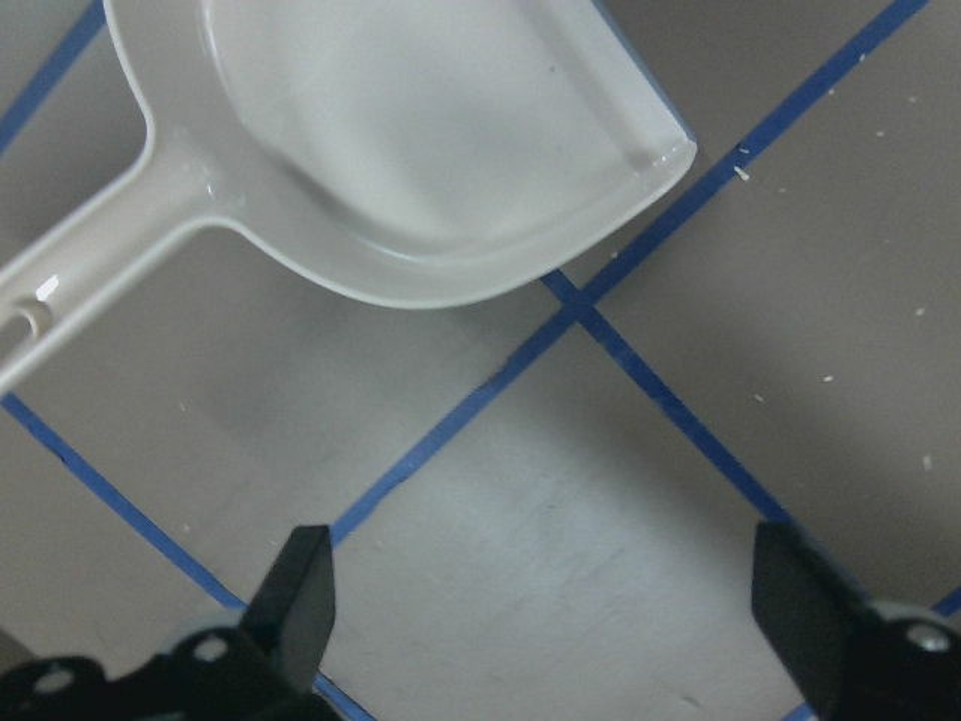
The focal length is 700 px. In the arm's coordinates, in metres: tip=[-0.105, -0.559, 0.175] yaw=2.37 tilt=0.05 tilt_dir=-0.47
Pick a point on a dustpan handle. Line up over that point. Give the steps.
Dustpan handle: at (105, 247)
Spot straight below the gripper: (541, 358)
Gap right in the picture ≈ -0.167 m
Gap up in the picture ≈ 0.059 m
Picture right, in the arm's axes = (cos(yaw), sin(yaw)) = (cos(2.37), sin(2.37)) = (-0.717, 0.697)
Picture up, in the arm's axes = (-sin(yaw), cos(yaw)) = (-0.697, -0.717)
Move = gap right × picture right + gap up × picture up = -0.167 × (-0.717, 0.697) + 0.059 × (-0.697, -0.717) = (0.079, -0.159) m
Target = tip + move = (-0.105, -0.559) + (0.079, -0.159) = (-0.026, -0.718) m
Distance to move = √(0.079² + (-0.159)²) = 0.178 m
Lined up already (within 0.02 m)? 0.178 ≥ 0.02, so no
